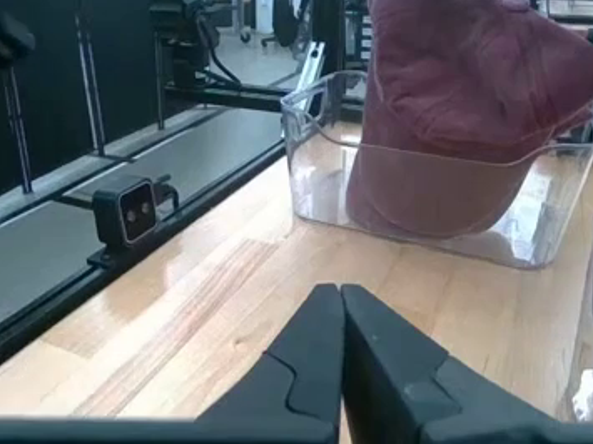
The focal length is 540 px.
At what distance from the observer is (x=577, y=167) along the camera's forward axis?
432mm

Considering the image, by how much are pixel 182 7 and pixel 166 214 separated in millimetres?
435

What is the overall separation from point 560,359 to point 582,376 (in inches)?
0.70

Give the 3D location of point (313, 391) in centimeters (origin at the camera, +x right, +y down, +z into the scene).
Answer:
(0.2, 2.0, 6.3)

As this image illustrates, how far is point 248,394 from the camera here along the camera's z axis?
0.063m

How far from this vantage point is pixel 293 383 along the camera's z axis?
0.065 m

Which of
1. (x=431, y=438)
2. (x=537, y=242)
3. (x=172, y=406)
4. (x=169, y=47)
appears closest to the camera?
(x=431, y=438)

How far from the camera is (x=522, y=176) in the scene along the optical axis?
15.88 inches

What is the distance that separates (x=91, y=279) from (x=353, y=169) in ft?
0.750

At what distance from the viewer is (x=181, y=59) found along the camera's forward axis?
0.843 metres

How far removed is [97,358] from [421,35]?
1.057 feet

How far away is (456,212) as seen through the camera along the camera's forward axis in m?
0.433

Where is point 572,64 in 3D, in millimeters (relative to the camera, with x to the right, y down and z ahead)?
(186, -106, 371)

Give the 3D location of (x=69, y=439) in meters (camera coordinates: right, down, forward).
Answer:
(-0.014, 0.014, 0.033)

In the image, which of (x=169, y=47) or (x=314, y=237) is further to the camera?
(x=169, y=47)

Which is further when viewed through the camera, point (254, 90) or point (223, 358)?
point (254, 90)

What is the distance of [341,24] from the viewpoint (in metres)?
0.749

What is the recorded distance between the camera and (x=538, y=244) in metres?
0.442

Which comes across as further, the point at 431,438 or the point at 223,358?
the point at 223,358

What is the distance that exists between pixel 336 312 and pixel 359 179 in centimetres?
37.6

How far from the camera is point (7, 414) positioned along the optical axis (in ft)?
0.961

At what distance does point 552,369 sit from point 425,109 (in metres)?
0.199

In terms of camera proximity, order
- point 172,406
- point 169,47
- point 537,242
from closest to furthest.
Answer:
point 172,406 → point 537,242 → point 169,47
